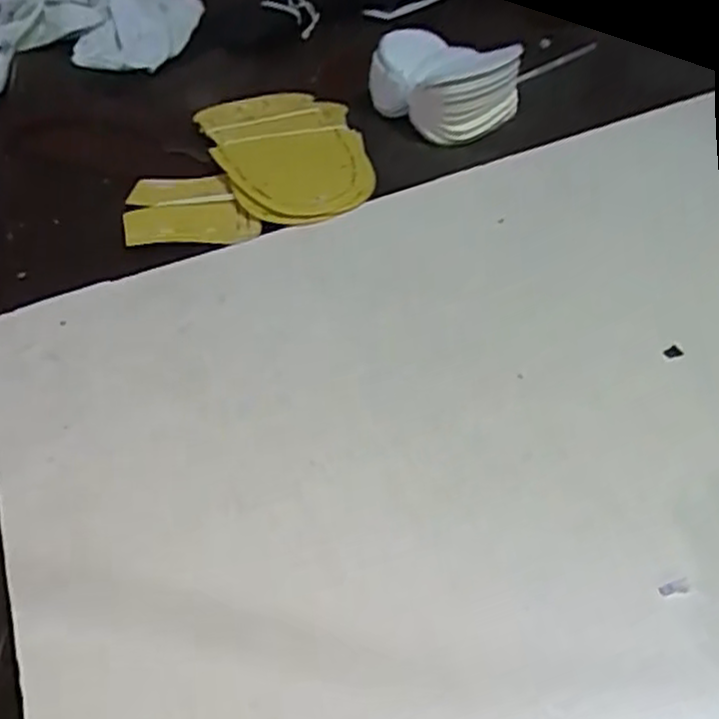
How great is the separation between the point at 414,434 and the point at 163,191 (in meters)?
0.263

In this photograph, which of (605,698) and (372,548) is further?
(372,548)

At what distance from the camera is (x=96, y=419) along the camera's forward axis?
355mm

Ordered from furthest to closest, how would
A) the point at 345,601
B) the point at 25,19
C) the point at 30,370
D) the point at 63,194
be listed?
1. the point at 25,19
2. the point at 63,194
3. the point at 30,370
4. the point at 345,601

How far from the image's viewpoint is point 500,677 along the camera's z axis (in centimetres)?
25.3

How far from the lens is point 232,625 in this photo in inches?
10.71

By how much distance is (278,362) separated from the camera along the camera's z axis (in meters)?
0.363

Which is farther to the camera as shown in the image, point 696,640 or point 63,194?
point 63,194

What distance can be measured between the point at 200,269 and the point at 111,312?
2.22 inches

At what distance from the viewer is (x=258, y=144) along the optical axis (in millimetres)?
524

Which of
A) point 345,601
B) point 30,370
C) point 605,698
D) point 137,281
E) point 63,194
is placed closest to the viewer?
point 605,698

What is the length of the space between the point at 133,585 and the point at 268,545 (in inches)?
2.10

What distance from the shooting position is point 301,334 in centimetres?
38.2

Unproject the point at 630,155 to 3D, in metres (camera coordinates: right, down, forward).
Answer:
(0.191, -0.144, 0.523)

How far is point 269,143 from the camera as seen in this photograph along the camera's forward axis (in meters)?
0.529

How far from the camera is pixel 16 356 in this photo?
39.7cm

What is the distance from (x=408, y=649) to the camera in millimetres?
262

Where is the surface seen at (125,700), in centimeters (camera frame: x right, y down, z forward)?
(-8.0, 11.6, 25.2)

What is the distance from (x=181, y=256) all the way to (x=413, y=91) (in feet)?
0.706

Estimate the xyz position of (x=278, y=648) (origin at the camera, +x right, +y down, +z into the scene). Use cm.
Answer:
(-2.9, 10.3, 26.3)

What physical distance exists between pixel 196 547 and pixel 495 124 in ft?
1.299

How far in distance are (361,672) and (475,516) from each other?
3.06 inches

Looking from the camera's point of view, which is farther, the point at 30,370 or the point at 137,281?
the point at 137,281
